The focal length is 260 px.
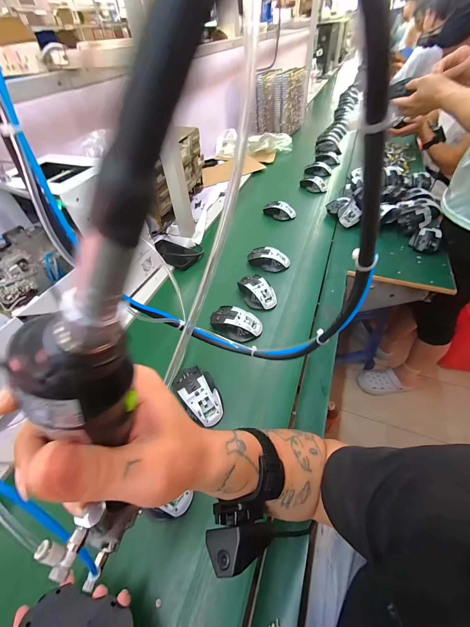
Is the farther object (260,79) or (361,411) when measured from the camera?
(260,79)

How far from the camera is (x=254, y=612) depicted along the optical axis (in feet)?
0.984

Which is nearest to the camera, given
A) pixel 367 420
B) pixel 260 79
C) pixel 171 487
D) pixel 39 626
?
pixel 171 487

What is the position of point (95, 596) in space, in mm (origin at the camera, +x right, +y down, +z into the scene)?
(-152, 308, 280)

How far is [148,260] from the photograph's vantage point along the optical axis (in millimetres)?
676

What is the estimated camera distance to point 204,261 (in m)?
0.780

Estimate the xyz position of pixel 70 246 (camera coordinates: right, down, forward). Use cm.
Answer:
(-12.4, -5.1, 19.4)

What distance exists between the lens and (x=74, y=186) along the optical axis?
45.2 centimetres

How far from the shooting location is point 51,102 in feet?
2.020

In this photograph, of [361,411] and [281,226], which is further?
[361,411]

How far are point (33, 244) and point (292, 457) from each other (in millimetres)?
586

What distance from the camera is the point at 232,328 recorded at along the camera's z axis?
0.552 metres

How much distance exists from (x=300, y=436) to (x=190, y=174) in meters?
0.919

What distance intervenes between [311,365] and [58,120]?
84.1 centimetres

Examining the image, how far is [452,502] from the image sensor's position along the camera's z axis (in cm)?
14.8

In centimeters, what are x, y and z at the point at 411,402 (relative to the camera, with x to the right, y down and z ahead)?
(83.7, 42.2, 122.0)

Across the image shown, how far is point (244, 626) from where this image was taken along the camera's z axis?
29.4cm

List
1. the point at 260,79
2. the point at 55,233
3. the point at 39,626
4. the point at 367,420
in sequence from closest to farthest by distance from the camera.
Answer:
1. the point at 55,233
2. the point at 39,626
3. the point at 367,420
4. the point at 260,79

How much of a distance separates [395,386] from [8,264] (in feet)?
4.733

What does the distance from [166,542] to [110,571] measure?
6.8cm

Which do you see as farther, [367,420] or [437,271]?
[367,420]

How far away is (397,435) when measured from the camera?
45.81 inches

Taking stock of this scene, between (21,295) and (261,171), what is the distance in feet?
3.692
